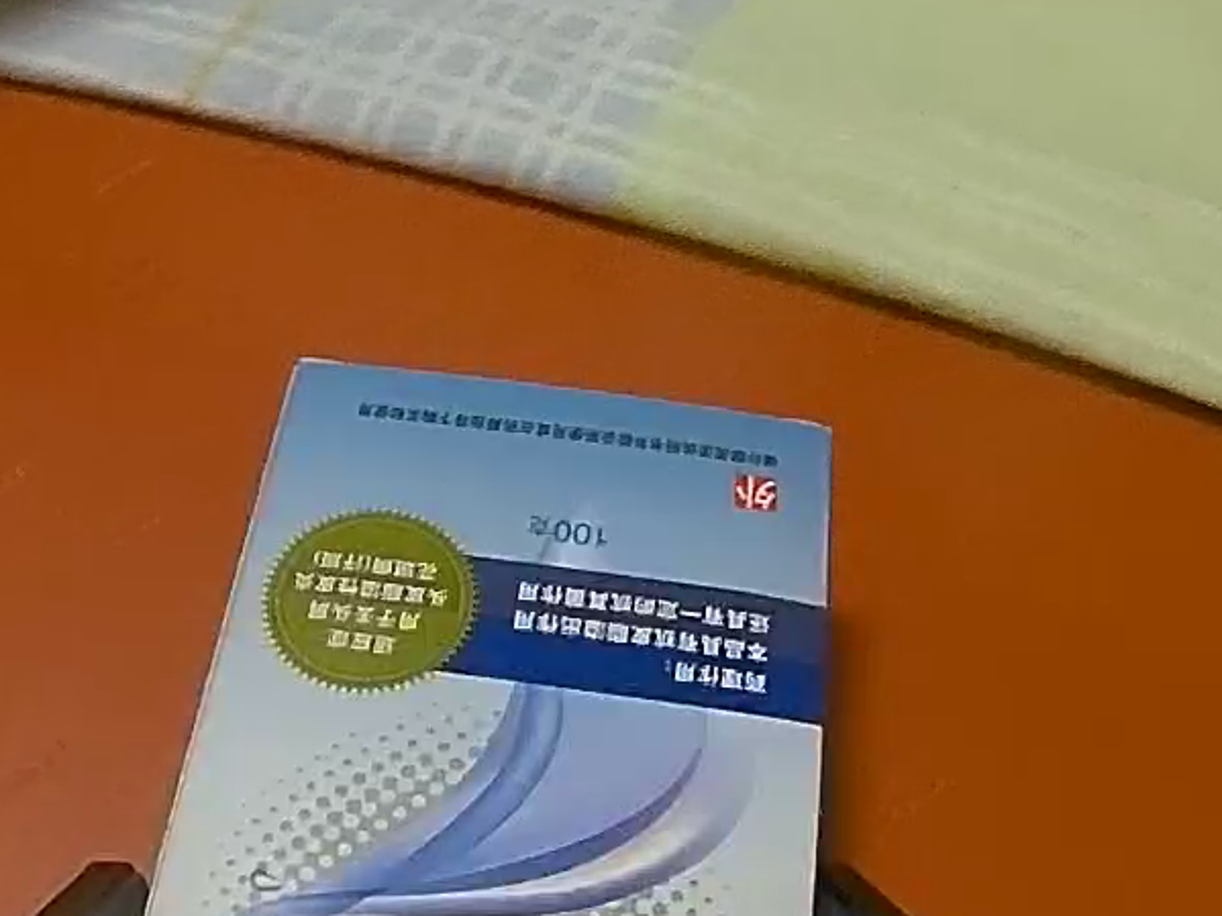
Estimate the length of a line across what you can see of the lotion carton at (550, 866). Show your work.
Real size: about 5.6 cm
Opposite edges: (169, 822), (812, 897)
Apparent size = sqrt((812 - 169)^2 + (897 - 822)^2) = 647 px
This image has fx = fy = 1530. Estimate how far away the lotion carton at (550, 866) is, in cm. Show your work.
Depth = focal length * real size / apparent size = 1530 * 5.6 / 647 = 13.2 cm
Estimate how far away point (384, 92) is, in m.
0.256
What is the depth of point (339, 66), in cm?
26.0
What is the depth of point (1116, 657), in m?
0.203
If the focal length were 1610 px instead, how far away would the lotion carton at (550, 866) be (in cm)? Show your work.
Depth = focal length * real size / apparent size = 1610 * 5.6 / 647 = 13.9 cm
